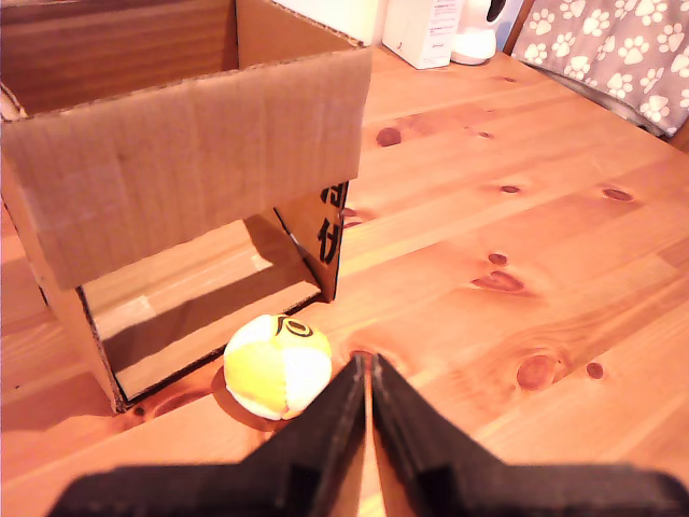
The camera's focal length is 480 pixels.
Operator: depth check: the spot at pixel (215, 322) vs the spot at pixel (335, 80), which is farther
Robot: spot at pixel (215, 322)
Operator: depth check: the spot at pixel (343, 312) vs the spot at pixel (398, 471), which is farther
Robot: spot at pixel (343, 312)
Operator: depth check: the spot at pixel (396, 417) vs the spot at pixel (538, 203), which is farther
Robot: spot at pixel (538, 203)
